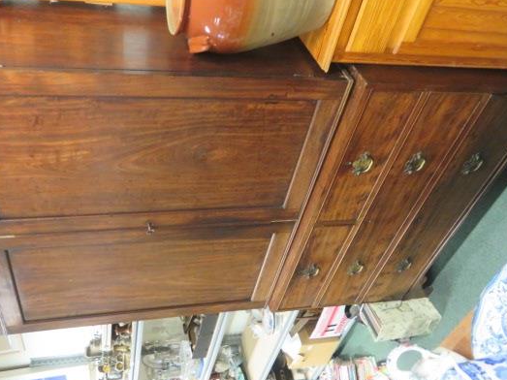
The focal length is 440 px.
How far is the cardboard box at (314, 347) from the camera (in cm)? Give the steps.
Edge pixels: (314, 323), (288, 365)
Real span ≈ 18.6 cm
Span in the image = sqrt((314 - 288)^2 + (365 - 323)^2) = 49 px
Depth = focal length * real span / span in the image = 440 * 18.6 / 49 = 167.0 cm
